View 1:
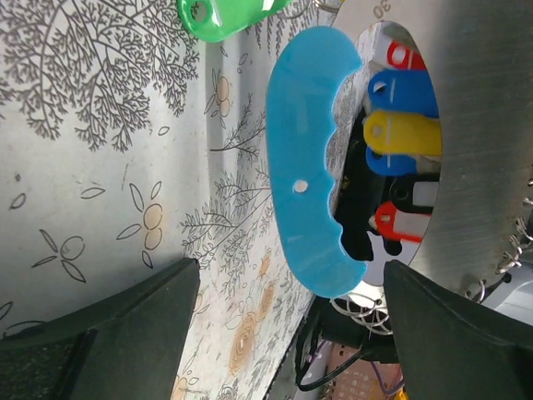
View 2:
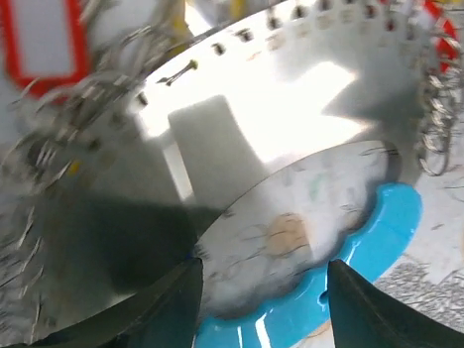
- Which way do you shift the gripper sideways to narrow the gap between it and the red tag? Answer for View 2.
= left
